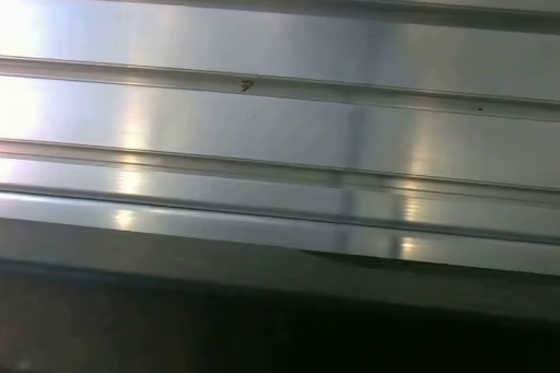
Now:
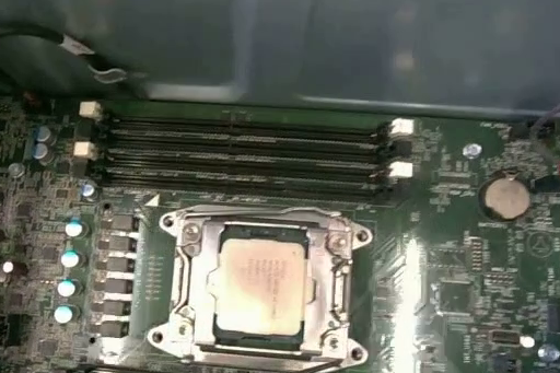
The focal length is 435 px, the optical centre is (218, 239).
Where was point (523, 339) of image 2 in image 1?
out of view
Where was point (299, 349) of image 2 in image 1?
out of view
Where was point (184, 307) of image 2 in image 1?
out of view
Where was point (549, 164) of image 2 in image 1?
out of view
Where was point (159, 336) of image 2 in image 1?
out of view
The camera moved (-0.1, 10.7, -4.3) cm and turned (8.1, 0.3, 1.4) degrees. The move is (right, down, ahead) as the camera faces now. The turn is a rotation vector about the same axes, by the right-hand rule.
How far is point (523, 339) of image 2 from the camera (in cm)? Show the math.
Match in image 1: out of view, so can't triangulate
Depth ≈ 19.3 cm
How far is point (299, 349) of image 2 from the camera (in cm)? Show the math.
Match in image 1: out of view, so can't triangulate
Depth ≈ 20.3 cm
